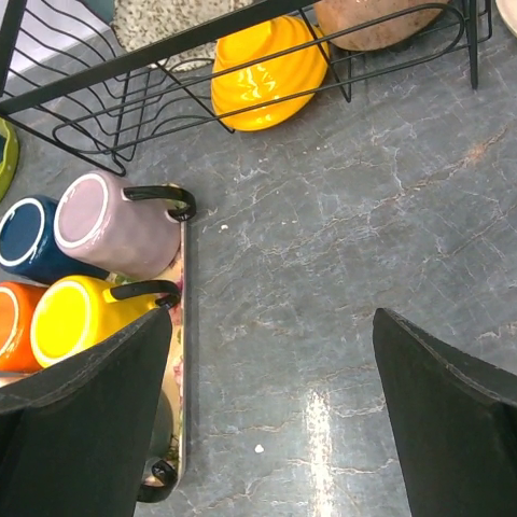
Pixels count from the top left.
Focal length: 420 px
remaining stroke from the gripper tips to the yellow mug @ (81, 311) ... 109 mm
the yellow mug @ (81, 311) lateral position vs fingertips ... 157 mm left
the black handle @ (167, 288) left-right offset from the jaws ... 95 mm left
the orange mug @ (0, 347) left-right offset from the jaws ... 244 mm left
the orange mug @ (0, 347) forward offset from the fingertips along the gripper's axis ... 102 mm
